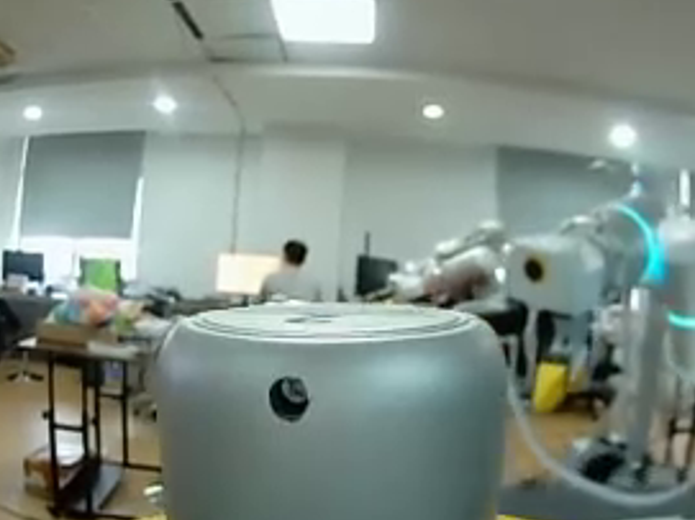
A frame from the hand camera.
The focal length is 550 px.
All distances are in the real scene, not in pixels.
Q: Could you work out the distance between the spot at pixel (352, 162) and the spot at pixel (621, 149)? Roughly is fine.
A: 2.6 m
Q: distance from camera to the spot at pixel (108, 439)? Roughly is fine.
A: 2.8 m
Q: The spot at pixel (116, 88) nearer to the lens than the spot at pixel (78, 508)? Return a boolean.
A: False
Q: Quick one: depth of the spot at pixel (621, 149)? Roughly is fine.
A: 4.7 m
